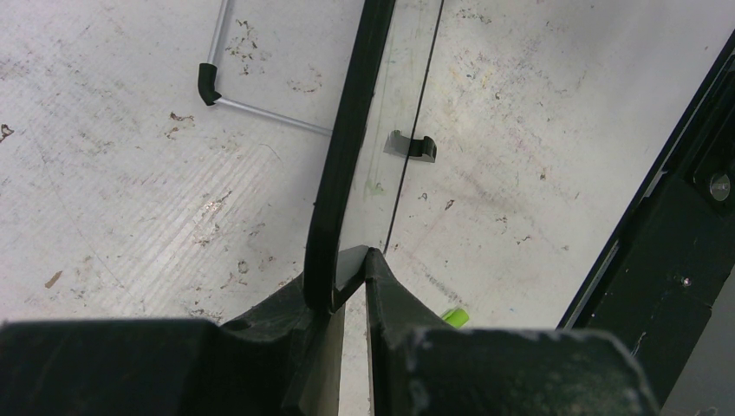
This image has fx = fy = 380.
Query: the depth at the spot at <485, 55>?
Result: 31.3 cm
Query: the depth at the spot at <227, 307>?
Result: 25.9 cm
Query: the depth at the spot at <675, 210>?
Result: 37.8 cm
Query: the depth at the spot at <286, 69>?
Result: 26.6 cm
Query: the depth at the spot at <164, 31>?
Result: 24.4 cm
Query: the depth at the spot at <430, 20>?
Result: 29.5 cm
